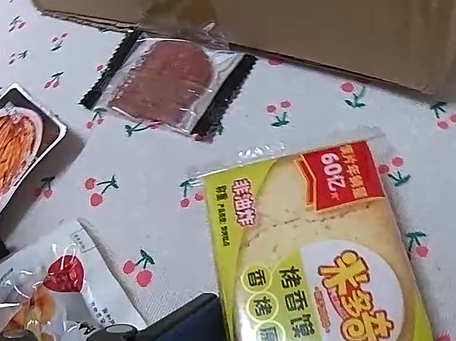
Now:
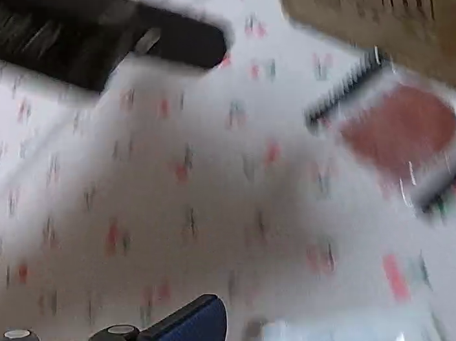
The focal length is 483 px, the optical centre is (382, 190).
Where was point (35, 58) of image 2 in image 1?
moved
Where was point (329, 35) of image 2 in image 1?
[64, 14]
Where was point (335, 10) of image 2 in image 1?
out of view
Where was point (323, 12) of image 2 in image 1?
out of view
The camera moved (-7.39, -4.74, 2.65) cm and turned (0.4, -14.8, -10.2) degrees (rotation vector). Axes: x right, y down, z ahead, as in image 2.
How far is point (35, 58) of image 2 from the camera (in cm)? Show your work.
Match in image 1: it moved, so can't triangulate
Depth by eye ≈ 7.7 cm
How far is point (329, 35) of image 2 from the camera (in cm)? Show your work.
Match in image 1: (64, 14)
Lens distortion: too large to triangulate
Depth by eye ≈ 23.0 cm
